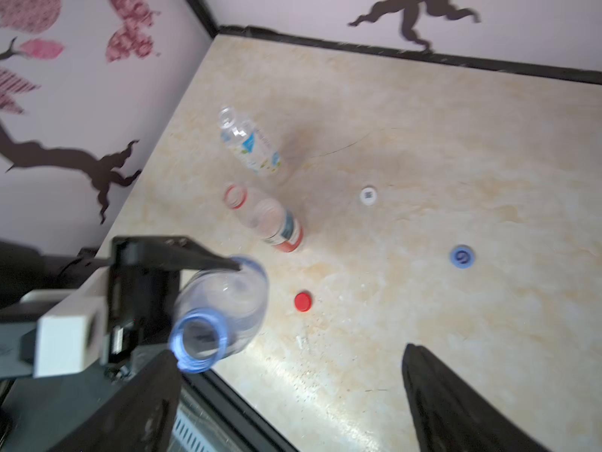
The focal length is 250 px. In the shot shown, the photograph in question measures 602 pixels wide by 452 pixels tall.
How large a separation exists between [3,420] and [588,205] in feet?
4.22

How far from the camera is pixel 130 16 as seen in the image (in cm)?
59.8

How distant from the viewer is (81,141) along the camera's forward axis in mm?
610

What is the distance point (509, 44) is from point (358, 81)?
26.7cm

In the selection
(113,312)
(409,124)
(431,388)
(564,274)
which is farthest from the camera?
(409,124)

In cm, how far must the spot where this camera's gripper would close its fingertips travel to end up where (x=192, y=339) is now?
7.5

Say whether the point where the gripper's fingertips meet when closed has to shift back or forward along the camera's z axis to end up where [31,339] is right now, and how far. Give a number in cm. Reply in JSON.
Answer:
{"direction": "forward", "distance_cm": 2.6}

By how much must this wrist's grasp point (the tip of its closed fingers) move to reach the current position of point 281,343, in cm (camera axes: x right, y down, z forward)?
(-3.5, 15.2, 37.1)

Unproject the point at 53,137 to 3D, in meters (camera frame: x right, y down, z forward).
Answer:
(-0.580, -0.192, 0.563)

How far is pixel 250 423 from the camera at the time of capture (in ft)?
1.49

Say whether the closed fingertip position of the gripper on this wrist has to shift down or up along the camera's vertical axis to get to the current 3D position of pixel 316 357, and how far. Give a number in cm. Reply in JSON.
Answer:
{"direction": "down", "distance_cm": 16.3}

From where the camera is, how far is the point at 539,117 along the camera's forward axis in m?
0.43

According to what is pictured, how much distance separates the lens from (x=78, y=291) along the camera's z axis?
156 mm

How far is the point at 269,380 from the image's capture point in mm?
459

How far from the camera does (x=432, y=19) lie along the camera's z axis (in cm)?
48.2

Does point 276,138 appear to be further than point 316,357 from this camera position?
Yes

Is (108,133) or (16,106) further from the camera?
(108,133)

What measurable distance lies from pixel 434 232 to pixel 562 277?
0.547 ft

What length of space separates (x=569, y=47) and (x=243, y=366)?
759mm

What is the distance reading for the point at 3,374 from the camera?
0.393 ft

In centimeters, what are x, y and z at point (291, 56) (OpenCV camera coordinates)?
(-2.7, -40.0, 62.6)

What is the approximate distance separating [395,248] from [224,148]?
1.480 feet

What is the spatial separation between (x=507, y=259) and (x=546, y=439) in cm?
21.1

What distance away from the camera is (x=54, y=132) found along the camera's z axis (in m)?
0.56

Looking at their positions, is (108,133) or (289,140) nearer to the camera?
(289,140)

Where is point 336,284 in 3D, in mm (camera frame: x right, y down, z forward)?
(63, 97, 463)

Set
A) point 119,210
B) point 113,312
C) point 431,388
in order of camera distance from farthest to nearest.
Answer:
point 119,210
point 113,312
point 431,388
